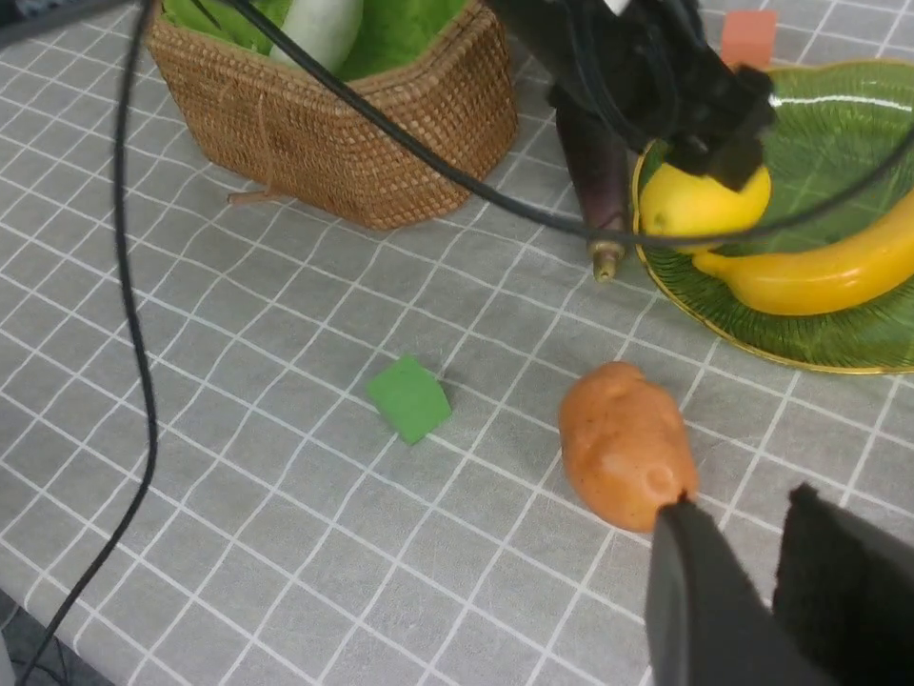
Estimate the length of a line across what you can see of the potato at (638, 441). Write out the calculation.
Actual span ≈ 6.9 cm
Opposite edges: (570, 482), (682, 415)
Span in pixels = √((682 − 570)² + (482 − 415)²) = 131 px
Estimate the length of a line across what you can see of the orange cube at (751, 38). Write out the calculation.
Actual span ≈ 3.6 cm
Opposite edges: (722, 35), (774, 41)
Span in pixels = √((774 − 722)² + (41 − 35)²) = 52 px
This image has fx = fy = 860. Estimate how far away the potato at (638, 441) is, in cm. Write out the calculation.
Depth = focal length × actual span / span in pixels = 860 × 6.9 / 131 = 45.3 cm
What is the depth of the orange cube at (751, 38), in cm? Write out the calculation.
Depth = focal length × actual span / span in pixels = 860 × 3.6 / 52 = 59.5 cm
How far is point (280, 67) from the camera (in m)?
0.57
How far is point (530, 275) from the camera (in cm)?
59.7
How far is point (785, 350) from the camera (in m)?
0.51
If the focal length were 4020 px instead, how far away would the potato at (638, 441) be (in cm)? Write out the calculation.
Depth = focal length × actual span / span in pixels = 4020 × 6.9 / 131 = 211.7 cm
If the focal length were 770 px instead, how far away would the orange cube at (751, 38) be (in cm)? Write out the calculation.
Depth = focal length × actual span / span in pixels = 770 × 3.6 / 52 = 53.3 cm
